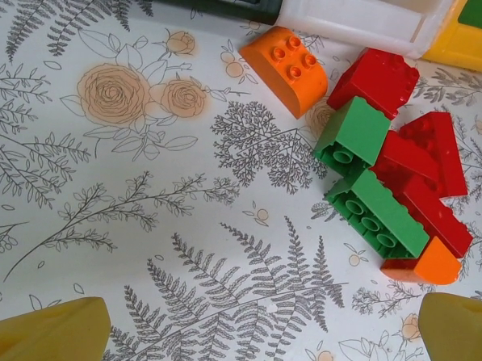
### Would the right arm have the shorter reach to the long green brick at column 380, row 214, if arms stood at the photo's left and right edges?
yes

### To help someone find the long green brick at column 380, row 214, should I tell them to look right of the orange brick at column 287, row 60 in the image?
yes

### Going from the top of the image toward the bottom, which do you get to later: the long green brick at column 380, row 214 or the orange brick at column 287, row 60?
the long green brick

